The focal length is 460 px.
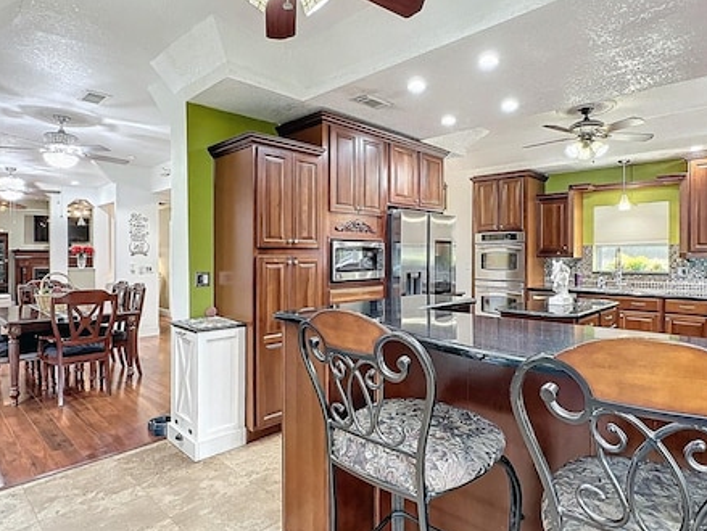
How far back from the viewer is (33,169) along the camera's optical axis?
761 centimetres

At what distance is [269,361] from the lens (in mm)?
3521

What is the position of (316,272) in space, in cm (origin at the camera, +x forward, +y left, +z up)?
(385, 29, -6)

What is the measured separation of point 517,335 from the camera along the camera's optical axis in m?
1.57

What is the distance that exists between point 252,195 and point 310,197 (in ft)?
1.73

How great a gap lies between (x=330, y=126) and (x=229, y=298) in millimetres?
1643

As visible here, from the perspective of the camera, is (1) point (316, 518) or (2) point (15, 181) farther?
(2) point (15, 181)

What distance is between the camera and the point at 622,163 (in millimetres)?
5754

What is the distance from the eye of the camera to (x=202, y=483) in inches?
113

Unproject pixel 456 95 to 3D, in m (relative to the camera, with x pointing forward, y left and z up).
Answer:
(3.43, -0.80, 1.30)

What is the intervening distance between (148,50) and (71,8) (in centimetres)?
57

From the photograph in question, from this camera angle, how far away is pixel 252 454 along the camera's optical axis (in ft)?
10.7

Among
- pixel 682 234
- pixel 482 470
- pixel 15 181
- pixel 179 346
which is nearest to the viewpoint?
pixel 482 470

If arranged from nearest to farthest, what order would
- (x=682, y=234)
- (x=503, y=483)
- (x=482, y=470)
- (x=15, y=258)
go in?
(x=482, y=470) → (x=503, y=483) → (x=682, y=234) → (x=15, y=258)

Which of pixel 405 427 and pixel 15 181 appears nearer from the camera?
pixel 405 427

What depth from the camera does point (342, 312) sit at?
52.2 inches

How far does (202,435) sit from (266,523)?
1.06 meters

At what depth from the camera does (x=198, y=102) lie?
3735mm

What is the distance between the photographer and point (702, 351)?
0.72 m

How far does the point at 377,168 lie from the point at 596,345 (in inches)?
144

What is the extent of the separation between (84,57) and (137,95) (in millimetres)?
793

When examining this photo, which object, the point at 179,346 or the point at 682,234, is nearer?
the point at 179,346

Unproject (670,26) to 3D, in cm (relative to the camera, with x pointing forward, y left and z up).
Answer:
(225, -168, 127)
